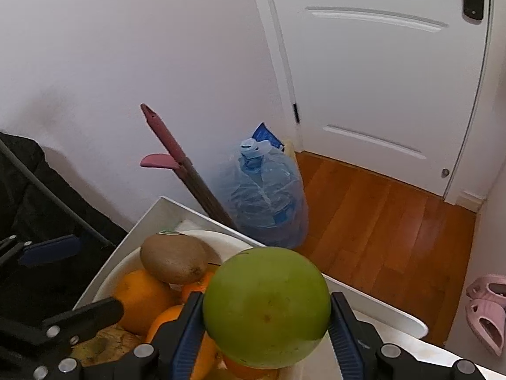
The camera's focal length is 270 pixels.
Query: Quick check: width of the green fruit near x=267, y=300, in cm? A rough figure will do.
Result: That'd be about 5cm.
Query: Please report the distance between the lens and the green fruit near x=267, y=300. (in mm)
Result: It's roughly 90mm from the lens.
